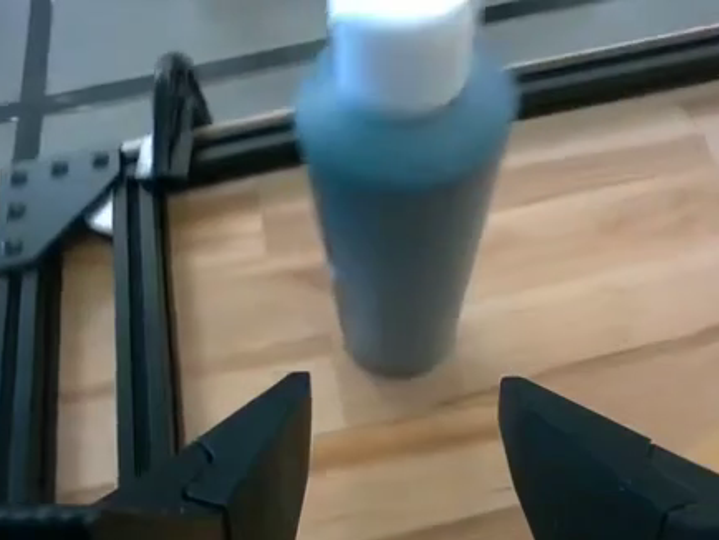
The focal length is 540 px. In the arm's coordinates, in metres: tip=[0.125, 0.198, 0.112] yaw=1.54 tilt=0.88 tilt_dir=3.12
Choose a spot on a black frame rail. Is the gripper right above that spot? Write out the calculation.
Black frame rail: at (146, 315)
Where the gripper would land: (388, 501)
Gap right in the image ~ -0.101 m
Gap up in the image ~ 0.071 m
Image right, in the arm's axes = (cos(yaw), sin(yaw)) = (cos(1.54), sin(1.54)) = (0.031, 1.000)
Image up, in the arm's axes = (-sin(yaw), cos(yaw)) = (-1.000, 0.031)
Move = gap right * image right + gap up * image up = -0.101 * (0.031, 1.000) + 0.071 * (-1.000, 0.031) = (-0.074, -0.099) m
New position = tip + move = (0.125, 0.198) + (-0.074, -0.099) = (0.051, 0.099) m
Length of the move = sqrt((-0.074)**2 + (-0.099)**2) = 0.124 m
Lined up (within 0.02 m)? 0.124 >= 0.02, so no
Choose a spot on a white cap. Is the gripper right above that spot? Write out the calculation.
White cap: at (403, 57)
Where the gripper would land: (388, 501)
Gap right in the image ~ -0.001 m
Gap up in the image ~ 0.052 m
Image right, in the arm's axes = (cos(yaw), sin(yaw)) = (cos(1.54), sin(1.54)) = (0.031, 1.000)
Image up, in the arm's axes = (-sin(yaw), cos(yaw)) = (-1.000, 0.031)
Move = gap right * image right + gap up * image up = -0.001 * (0.031, 1.000) + 0.052 * (-1.000, 0.031) = (-0.052, 0.001) m
New position = tip + move = (0.125, 0.198) + (-0.052, 0.001) = (0.073, 0.199) m
Length of the move = sqrt((-0.052)**2 + 0.001**2) = 0.052 m
Lined up (within 0.02 m)? 0.052 >= 0.02, so no
